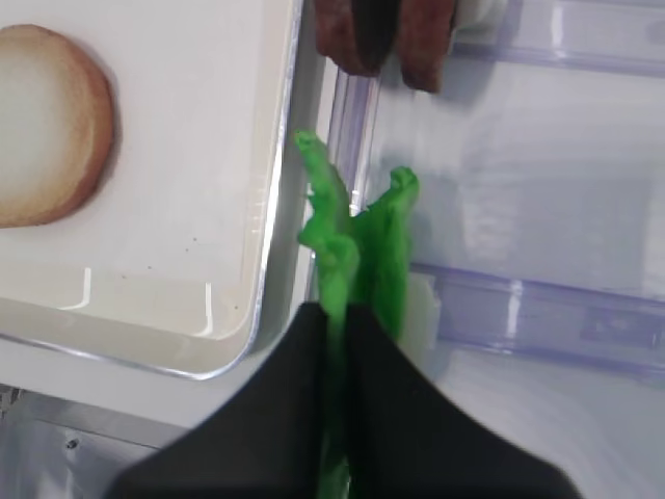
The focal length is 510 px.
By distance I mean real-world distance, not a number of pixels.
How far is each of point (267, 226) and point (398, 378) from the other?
151 mm

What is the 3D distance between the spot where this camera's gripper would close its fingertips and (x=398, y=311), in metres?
0.02

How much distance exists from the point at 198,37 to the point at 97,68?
5.2 centimetres

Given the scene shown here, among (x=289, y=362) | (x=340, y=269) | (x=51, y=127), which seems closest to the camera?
(x=289, y=362)

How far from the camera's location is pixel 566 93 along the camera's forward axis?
0.22m

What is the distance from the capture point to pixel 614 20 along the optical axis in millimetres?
212

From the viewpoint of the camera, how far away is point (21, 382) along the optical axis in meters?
0.27

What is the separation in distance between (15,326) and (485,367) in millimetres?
225

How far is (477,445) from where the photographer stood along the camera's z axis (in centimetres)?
6.3

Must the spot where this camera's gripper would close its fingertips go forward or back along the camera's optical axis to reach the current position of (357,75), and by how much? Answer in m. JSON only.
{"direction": "forward", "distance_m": 0.060}

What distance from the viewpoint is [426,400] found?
3.03 inches

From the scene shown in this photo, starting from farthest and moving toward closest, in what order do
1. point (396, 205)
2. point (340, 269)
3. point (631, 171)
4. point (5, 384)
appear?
point (5, 384), point (631, 171), point (396, 205), point (340, 269)

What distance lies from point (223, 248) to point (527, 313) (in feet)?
0.47

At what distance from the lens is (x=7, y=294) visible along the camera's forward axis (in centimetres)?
26.6

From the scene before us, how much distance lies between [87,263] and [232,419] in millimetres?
217

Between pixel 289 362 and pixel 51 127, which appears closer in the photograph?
pixel 289 362

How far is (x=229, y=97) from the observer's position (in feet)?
0.79

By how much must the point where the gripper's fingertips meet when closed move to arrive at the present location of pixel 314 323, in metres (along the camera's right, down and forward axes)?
(-0.004, -0.006, -0.017)

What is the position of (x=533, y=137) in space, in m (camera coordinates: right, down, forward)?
(0.086, -0.042, 0.221)

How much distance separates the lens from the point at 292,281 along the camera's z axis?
0.24 metres

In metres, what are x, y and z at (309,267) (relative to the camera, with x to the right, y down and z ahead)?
(-0.013, 0.016, 0.241)

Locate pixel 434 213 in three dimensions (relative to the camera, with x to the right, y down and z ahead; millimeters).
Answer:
(45, -9, 230)

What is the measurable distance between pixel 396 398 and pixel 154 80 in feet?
0.72

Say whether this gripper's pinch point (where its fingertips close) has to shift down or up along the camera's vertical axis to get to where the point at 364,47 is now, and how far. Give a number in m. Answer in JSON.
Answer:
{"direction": "up", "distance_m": 0.085}

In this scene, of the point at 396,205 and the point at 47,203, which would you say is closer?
the point at 396,205

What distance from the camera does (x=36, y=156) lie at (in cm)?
23.9

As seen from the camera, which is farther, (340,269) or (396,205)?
(396,205)
